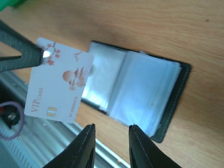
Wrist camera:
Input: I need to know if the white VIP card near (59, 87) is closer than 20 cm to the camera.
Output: yes
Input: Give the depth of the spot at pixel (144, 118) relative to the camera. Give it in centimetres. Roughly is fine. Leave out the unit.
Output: 17
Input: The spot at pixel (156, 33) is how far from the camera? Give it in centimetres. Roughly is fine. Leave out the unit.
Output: 18
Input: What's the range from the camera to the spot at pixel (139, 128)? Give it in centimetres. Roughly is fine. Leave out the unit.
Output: 8
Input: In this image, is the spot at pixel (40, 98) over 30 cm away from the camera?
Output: no
